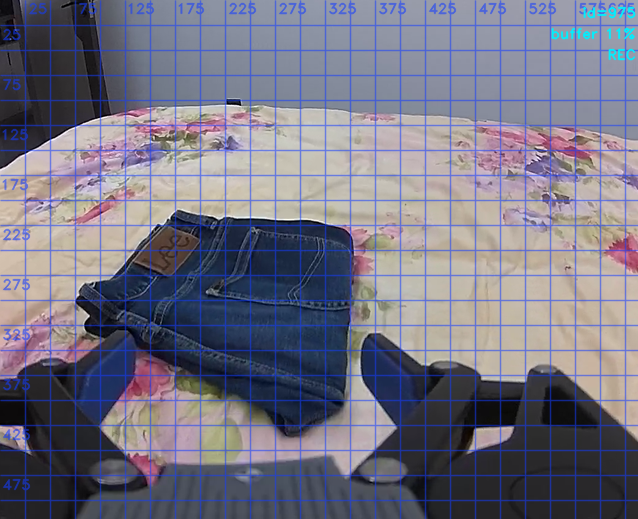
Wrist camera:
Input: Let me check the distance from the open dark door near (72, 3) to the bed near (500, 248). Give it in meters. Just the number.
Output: 2.410
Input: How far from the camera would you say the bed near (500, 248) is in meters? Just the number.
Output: 0.568
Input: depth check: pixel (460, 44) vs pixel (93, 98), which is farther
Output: pixel (93, 98)
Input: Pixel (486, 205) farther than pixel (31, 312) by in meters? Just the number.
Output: 0.207
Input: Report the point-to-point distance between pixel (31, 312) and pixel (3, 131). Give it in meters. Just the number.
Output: 4.282
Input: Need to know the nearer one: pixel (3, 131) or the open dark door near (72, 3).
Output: open dark door near (72, 3)
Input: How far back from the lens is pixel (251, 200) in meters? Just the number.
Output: 0.699
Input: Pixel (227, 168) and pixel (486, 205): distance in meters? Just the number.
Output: 0.446
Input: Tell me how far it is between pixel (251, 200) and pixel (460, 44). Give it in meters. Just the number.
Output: 1.551
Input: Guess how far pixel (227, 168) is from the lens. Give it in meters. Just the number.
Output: 0.795
